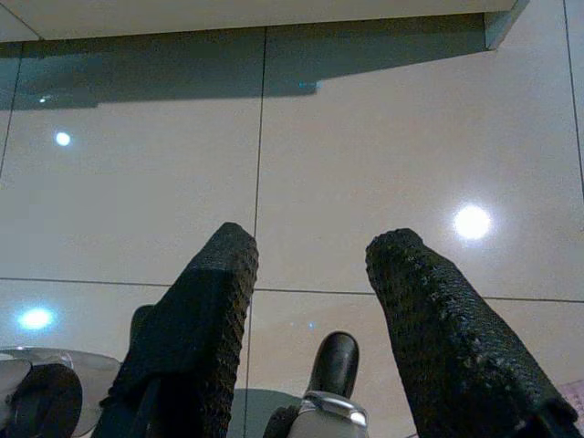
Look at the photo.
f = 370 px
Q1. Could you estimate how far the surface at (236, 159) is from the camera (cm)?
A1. That's 73.2 cm.

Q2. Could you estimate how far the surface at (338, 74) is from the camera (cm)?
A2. That's 72.1 cm.

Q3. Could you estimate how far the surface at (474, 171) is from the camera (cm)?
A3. That's 66.8 cm.

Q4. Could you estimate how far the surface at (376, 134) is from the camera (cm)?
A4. That's 70.2 cm.

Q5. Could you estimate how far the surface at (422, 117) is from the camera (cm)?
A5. That's 69.6 cm.

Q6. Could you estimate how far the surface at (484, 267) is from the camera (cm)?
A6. That's 64.2 cm.

